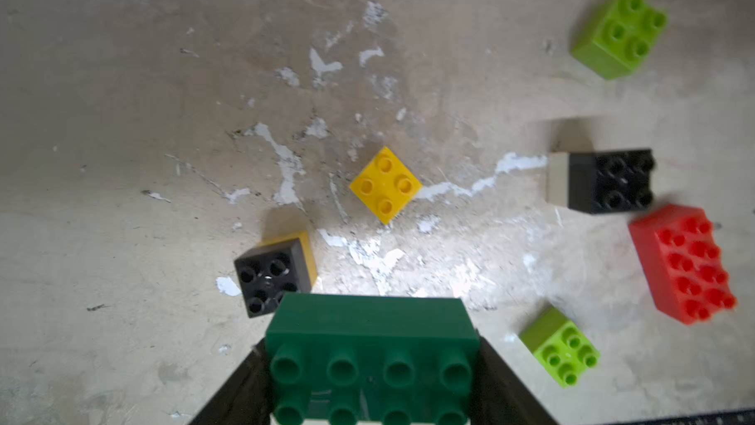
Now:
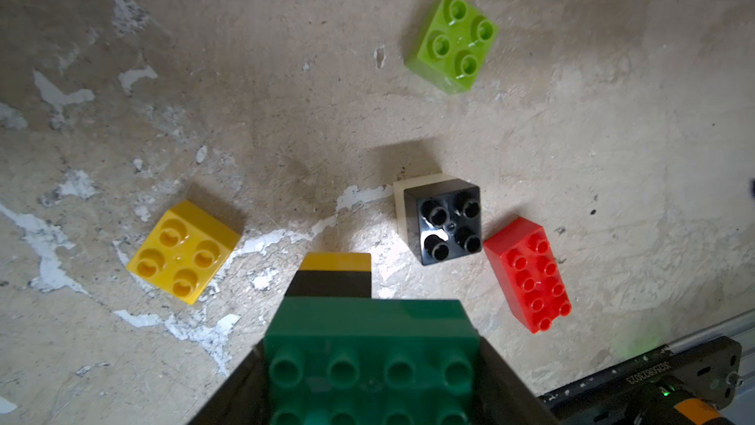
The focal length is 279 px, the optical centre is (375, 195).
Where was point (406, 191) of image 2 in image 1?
[572, 154]
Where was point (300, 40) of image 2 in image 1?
[487, 31]
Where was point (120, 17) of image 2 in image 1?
[368, 14]
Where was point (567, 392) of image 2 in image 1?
[719, 421]
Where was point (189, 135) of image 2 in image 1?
[395, 99]
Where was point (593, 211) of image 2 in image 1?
out of view
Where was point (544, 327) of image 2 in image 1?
[704, 318]
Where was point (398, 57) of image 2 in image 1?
[564, 47]
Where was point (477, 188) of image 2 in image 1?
[649, 151]
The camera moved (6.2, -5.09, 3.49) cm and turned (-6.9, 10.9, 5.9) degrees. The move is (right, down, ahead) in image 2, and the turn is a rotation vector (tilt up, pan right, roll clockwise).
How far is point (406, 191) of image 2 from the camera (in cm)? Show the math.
Match in image 1: (572, 154)
Lens distortion: small
Corrected for the turn = (572, 154) rotated by (6.9, -10.9, -5.9) degrees = (499, 109)
Disparity in x = 499 - 406 = 93 px
Pixels from centre = 499 - 375 = 124 px
Depth = (focal length * move right - pixels from centre * move ahead) / disparity = (279 * 6.2 - 124 * 3.49) / 93 = (1729.8 - 432.76) / 93 = 1297.04 / 93 = 13.9 cm
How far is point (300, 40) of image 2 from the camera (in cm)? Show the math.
Match in image 1: (487, 31)
Lens distortion: small, but non-square pixels can throw off triangulation
Depth ≈ 13.6 cm
